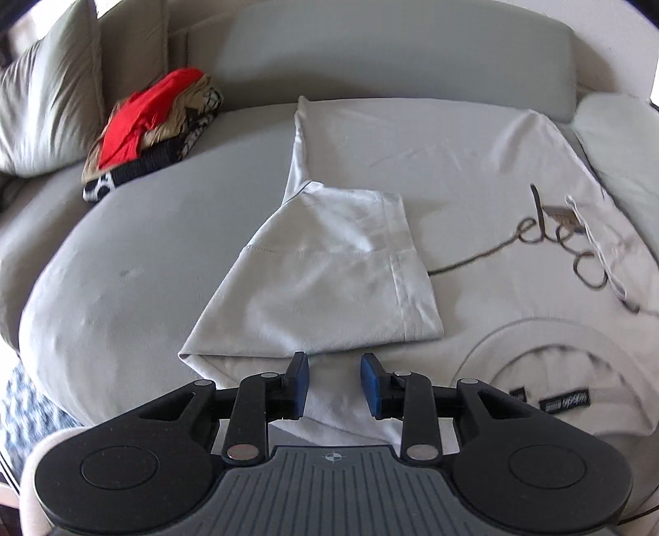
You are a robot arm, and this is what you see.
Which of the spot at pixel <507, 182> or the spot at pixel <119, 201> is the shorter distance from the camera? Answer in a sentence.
Weighing the spot at pixel <507, 182> against the spot at pixel <119, 201> for camera distance, the nearer is the spot at pixel <507, 182>.
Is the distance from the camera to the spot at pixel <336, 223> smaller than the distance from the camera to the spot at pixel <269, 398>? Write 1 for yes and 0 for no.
0
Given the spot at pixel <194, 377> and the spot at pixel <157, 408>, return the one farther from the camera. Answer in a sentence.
From the camera's viewpoint, the farther of the spot at pixel <194, 377> and the spot at pixel <157, 408> is the spot at pixel <194, 377>.
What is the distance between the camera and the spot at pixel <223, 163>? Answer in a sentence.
From where the picture was taken, the spot at pixel <223, 163> is about 34.8 centimetres away.
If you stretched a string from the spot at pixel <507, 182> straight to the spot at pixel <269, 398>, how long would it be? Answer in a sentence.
The segment joining the spot at pixel <507, 182> and the spot at pixel <269, 398> has a length of 30.3 centimetres.
